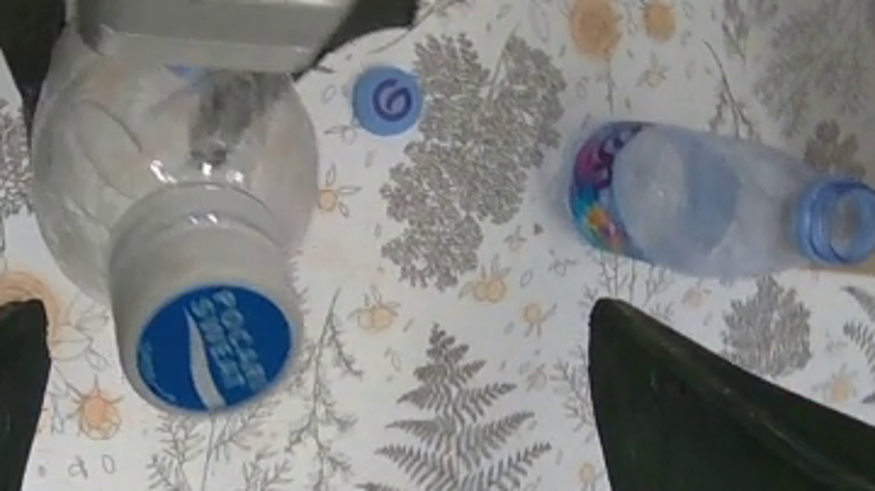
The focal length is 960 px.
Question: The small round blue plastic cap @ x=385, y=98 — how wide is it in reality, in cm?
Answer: 3.2

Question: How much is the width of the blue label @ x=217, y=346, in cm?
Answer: 2.4

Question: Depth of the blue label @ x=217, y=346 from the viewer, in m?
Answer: 0.147

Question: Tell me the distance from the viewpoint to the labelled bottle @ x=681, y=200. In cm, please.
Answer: 37.9

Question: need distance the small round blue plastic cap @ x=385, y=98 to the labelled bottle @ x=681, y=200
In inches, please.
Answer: 5.3

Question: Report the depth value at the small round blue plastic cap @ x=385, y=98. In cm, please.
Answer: 43.4

